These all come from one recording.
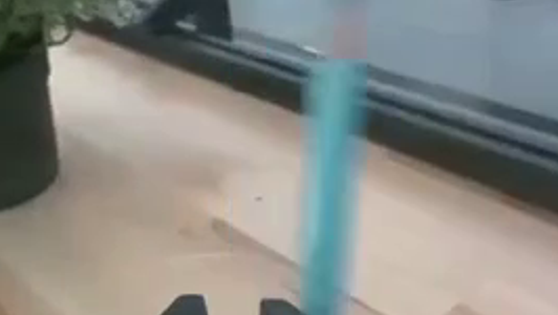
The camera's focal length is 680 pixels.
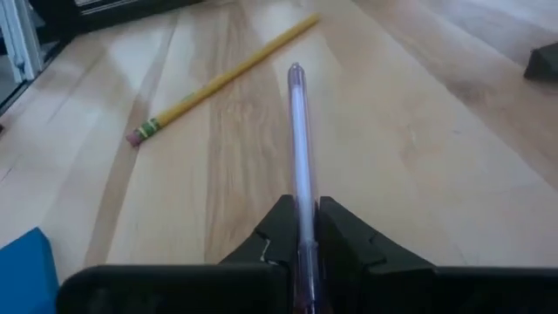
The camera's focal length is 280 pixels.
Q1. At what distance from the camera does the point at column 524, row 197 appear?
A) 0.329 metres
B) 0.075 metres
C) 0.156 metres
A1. B)

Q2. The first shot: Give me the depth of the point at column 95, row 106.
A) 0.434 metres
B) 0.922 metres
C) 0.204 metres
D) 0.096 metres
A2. A)

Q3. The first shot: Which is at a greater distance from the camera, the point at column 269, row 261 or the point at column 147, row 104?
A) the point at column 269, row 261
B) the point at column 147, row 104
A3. B)

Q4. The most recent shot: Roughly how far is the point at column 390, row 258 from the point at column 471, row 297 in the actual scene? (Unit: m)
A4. 0.025 metres.

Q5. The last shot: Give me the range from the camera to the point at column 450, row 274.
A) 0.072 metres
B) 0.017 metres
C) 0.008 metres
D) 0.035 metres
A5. D)

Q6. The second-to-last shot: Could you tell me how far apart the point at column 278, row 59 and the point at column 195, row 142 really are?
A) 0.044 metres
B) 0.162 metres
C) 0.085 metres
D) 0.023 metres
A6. C)

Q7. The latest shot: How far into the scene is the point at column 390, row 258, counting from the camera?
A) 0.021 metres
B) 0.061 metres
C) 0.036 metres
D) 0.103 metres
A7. B)

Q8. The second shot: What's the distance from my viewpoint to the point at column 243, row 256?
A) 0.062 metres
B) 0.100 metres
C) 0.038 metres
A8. A)

